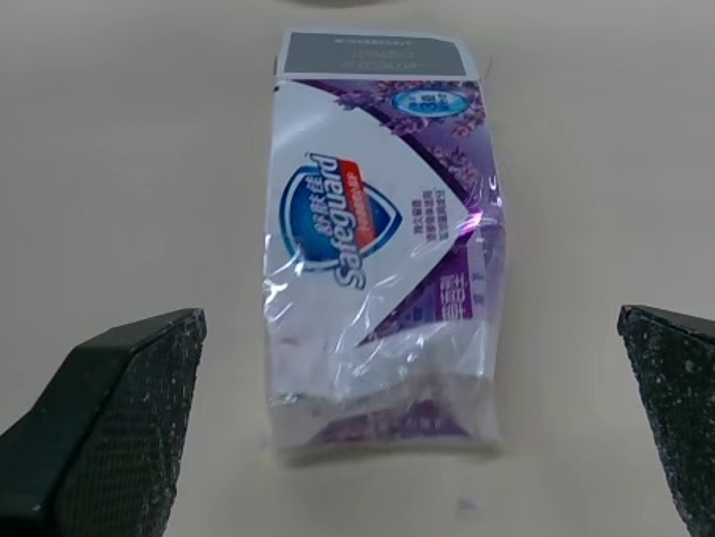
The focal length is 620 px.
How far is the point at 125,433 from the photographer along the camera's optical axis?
0.07 meters

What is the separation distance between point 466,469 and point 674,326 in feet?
0.24

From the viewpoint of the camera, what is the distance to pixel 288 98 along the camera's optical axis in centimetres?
16.9

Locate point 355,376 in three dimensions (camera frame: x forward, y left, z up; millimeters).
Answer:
(132, 0, -23)

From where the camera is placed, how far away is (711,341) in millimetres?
79

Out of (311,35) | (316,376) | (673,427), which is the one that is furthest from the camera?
(311,35)

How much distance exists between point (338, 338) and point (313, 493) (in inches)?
1.49

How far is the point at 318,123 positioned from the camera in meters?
0.16

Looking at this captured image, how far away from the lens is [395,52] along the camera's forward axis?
7.38 inches

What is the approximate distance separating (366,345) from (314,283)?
0.02 m

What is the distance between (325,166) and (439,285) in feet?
0.14

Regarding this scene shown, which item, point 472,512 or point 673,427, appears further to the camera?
point 472,512

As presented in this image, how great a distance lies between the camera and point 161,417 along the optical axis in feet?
0.27

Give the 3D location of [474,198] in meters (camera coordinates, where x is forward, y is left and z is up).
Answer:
(0.154, -0.029, 0.017)

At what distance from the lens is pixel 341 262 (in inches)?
5.67

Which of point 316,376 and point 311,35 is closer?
point 316,376

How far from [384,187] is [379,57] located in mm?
52

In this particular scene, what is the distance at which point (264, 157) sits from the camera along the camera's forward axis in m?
0.20

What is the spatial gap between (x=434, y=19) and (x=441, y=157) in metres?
0.10

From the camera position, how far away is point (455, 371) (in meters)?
0.13

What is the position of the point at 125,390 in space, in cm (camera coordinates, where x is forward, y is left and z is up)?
(7.0, 2.7, -1.4)

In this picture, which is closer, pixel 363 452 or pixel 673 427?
pixel 673 427

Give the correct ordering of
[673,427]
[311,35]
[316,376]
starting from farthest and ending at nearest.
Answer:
[311,35] > [316,376] > [673,427]
